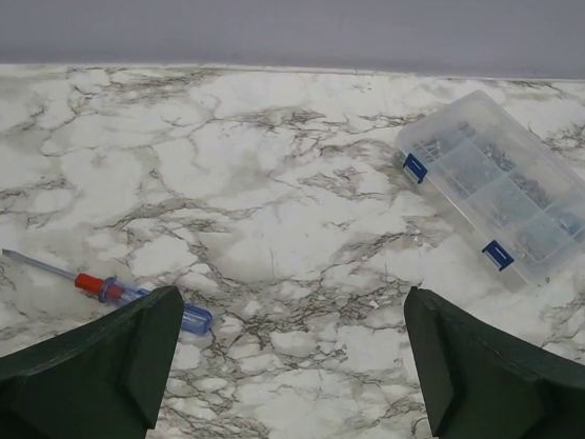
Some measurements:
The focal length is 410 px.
the plastic box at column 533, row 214 approach depth from the gripper tips	20.0 cm
the plastic box left/right of gripper	Right
